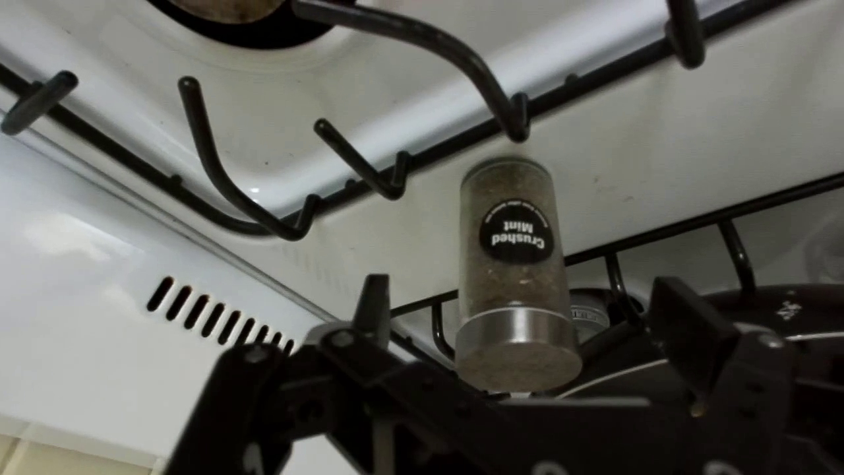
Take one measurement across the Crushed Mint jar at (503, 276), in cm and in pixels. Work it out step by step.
Actual size: about 4.1 cm
Opposite edges: (459, 284), (564, 267)
Size in pixels = sqrt((564 - 459)^2 + (284 - 267)^2) = 106 px
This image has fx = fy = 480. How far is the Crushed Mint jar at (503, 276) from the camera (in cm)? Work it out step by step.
Distance = focal length * actual size / size in pixels = 480 * 4.1 / 106 = 18.6 cm
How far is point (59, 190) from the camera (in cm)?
22.4
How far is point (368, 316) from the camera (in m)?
0.128
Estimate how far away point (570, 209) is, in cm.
23.9
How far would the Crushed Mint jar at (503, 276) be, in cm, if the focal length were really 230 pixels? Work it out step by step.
Distance = focal length * actual size / size in pixels = 230 * 4.1 / 106 = 8.9 cm
